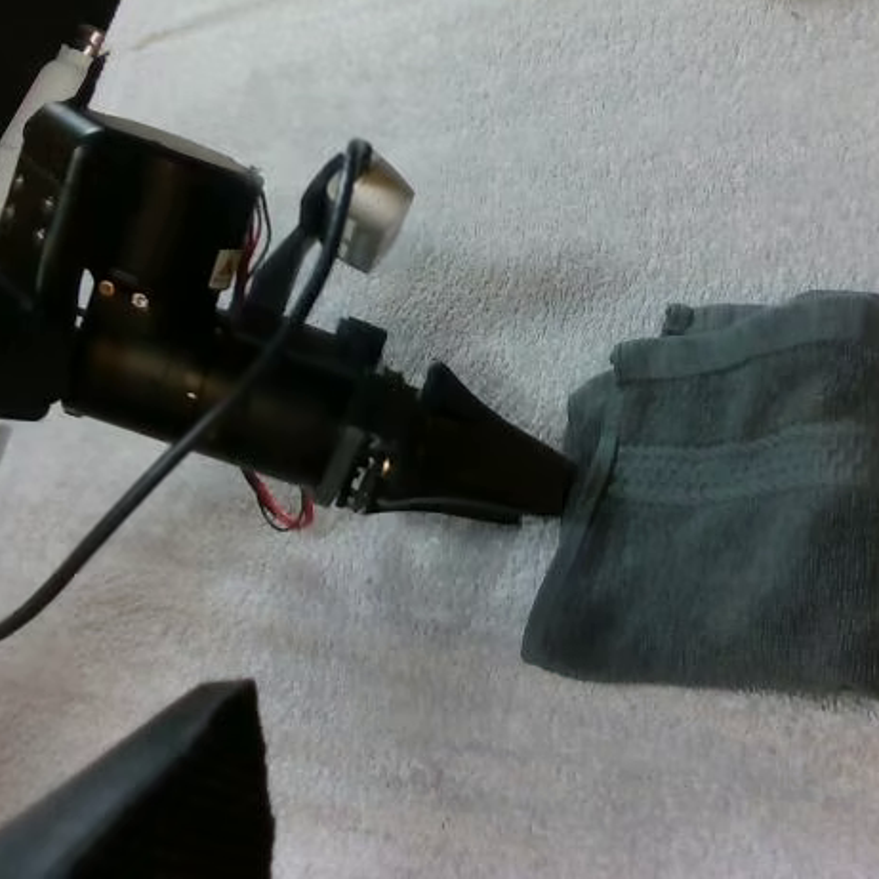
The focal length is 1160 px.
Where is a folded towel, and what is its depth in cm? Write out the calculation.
Pixel: (775, 517)
Endpoints: (717, 688), (745, 305)
Span in pixels = sqrt((745 - 717)^2 + (688 - 305)^2) = 384 px
Real span ≈ 15.5 cm
Distance = focal length * real span / span in pixels = 1160 * 15.5 / 384 = 46.8 cm
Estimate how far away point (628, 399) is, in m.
0.491
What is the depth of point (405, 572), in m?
0.524
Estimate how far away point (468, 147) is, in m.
0.616
